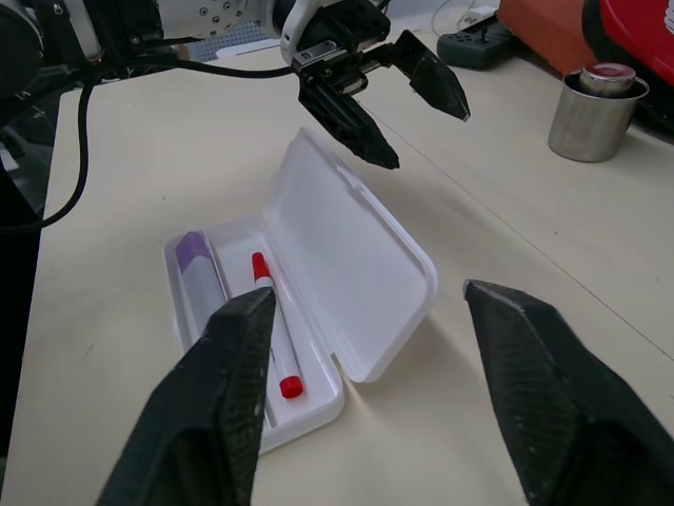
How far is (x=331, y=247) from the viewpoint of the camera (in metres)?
0.29

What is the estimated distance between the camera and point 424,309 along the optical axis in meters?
0.21

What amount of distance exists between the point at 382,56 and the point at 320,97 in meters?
0.07

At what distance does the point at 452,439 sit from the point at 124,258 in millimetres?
297

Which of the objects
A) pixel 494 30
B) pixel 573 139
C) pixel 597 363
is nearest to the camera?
pixel 597 363

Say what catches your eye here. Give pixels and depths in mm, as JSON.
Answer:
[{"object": "lid", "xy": [358, 254], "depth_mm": 261}, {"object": "red marker", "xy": [283, 353], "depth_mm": 270}]

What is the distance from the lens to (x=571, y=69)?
51.7 centimetres

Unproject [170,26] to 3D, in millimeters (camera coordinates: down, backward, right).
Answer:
(-144, -261, -103)

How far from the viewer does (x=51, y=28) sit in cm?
22.7

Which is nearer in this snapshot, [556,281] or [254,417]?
[254,417]

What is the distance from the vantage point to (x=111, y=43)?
0.812 ft

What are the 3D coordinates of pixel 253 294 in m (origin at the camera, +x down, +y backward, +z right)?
(0.010, -0.097, -0.018)

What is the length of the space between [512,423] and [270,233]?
0.973ft

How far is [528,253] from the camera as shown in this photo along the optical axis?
1.107ft

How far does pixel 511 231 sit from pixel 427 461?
0.21m

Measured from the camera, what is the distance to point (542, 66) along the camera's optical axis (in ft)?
1.96

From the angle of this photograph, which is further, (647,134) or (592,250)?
(647,134)

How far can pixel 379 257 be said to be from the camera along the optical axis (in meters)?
0.24
